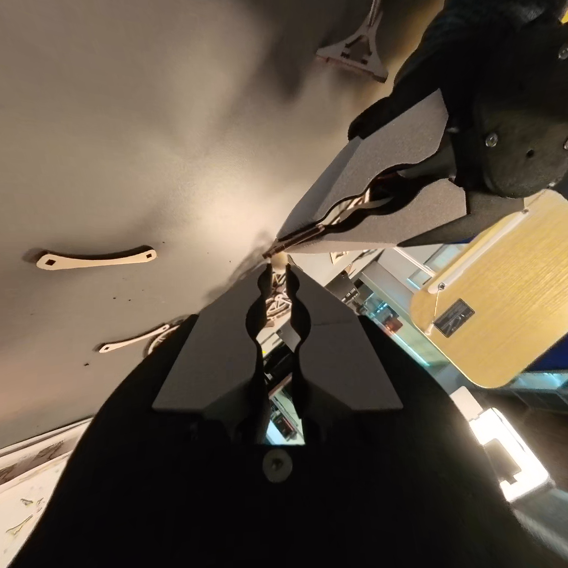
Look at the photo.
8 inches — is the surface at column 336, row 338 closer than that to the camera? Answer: yes
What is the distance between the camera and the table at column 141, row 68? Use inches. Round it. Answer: approx. 4 inches
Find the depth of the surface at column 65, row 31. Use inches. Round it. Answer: approx. 3 inches
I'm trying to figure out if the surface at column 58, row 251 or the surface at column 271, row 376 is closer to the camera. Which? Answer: the surface at column 58, row 251
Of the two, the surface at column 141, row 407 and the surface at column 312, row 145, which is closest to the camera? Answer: the surface at column 141, row 407
